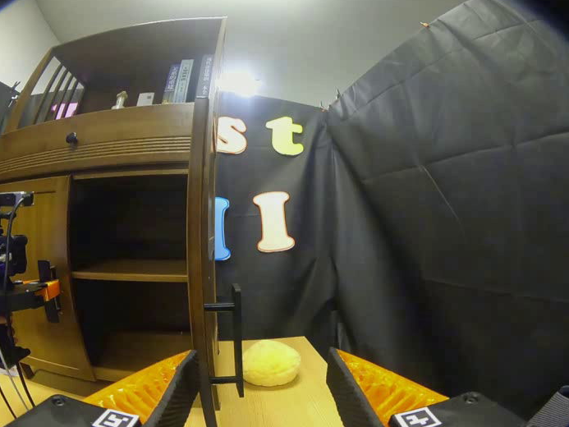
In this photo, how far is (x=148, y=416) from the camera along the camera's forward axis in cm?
5.9

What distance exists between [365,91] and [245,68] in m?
0.805

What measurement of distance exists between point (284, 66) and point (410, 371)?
6.306ft

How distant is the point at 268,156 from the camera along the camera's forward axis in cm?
134.1

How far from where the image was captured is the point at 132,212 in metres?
0.766

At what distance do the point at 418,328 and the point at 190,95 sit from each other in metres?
1.045

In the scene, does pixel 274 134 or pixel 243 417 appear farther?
pixel 274 134

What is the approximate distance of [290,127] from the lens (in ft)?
4.667

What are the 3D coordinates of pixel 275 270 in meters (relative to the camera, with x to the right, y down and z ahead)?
(-0.042, 0.317, 1.266)

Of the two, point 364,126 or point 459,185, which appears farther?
point 364,126

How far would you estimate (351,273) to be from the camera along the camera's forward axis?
103.8cm

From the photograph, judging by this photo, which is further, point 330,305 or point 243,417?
point 330,305

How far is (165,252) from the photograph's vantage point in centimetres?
77.8

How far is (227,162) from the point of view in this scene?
126.9 centimetres

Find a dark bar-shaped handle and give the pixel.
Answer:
[237,336]

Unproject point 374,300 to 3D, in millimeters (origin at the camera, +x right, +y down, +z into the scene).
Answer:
(351, 363, 914)

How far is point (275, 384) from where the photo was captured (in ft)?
1.886

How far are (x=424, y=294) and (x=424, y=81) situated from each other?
79.1cm
